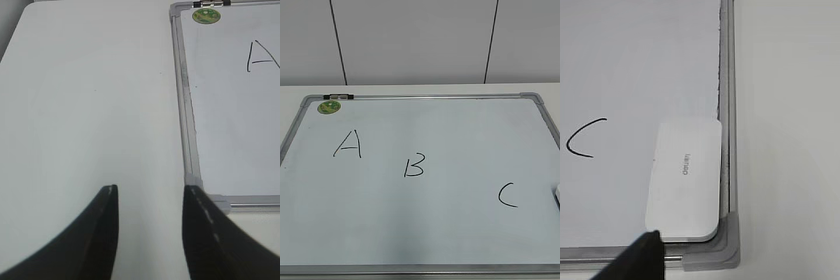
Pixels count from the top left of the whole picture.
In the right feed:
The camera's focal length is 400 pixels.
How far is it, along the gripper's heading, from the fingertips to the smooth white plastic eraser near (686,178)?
approx. 8.8 in
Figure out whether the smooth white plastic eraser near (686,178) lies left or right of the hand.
left
